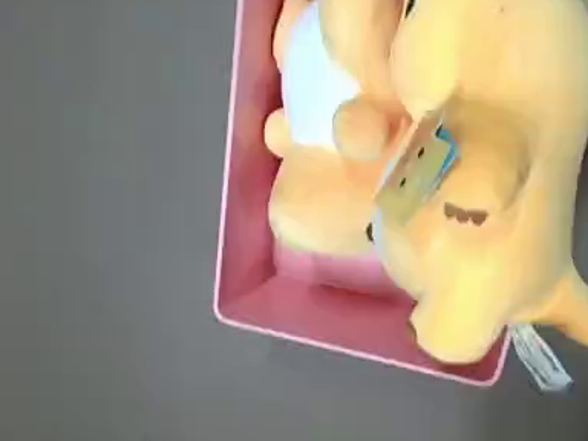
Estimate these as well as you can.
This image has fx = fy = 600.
Okay, pixel [273, 316] versus the tag @ [417, 176]: which one's closer to the camera? Reply in plain English. -> The tag @ [417, 176] is closer.
Okay, pixel [455, 227] versus pixel [276, 81]: which one's closer to the camera? Reply in plain English. -> Pixel [455, 227] is closer.
Okay, pixel [363, 89] versus pixel [58, 417]: which one's closer to the camera? Reply in plain English. -> Pixel [363, 89] is closer.
Work out how far the tag @ [417, 176] is from pixel [273, 316]. Reply in plain English. -> That's roughly 24.9cm.
How far is pixel [478, 305] away from pixel [455, 227]? Reply in plain English. -> Best guess: 5.6cm.
What depth does the camera see pixel [478, 305] at? Reply in plain English. -> Estimated at 32.5cm.
What depth would a depth sensor at the camera report for pixel [515, 227]? Reply in plain English. -> Pixel [515, 227] sits about 30.7cm away.
